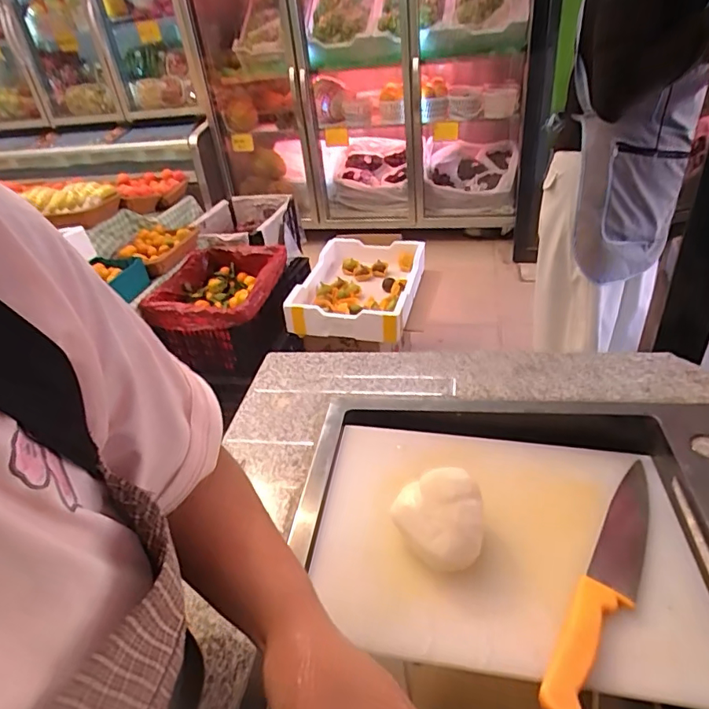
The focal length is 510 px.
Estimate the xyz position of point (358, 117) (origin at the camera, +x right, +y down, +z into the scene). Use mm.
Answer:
(19, -1015, 2175)

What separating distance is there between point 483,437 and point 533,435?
0.06 meters

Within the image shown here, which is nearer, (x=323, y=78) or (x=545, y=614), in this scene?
(x=545, y=614)

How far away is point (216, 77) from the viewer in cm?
233.8

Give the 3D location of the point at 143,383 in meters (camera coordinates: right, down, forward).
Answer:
(-0.127, 0.017, 0.304)

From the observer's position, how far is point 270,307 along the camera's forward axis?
165.8cm

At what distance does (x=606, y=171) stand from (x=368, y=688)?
934 mm

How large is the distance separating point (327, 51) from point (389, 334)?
1201 mm

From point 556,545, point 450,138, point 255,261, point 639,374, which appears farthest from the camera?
point 450,138

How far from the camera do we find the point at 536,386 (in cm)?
66.3

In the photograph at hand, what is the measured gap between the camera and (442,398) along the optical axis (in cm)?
66.6

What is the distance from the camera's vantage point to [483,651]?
429 mm

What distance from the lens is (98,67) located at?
7.409 ft

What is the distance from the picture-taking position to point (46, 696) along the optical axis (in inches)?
7.52

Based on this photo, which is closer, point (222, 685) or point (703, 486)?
point (222, 685)

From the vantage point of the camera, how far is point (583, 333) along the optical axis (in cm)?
121.7

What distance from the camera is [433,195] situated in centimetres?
238.2

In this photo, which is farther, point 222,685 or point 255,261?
point 255,261

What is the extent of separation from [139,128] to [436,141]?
138.6 cm

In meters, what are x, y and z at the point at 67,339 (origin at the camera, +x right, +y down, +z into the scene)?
(-0.132, -0.007, 0.234)

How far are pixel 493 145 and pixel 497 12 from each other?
0.79 meters

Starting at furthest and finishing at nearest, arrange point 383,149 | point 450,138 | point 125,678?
point 383,149, point 450,138, point 125,678

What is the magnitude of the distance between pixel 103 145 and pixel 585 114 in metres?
2.28
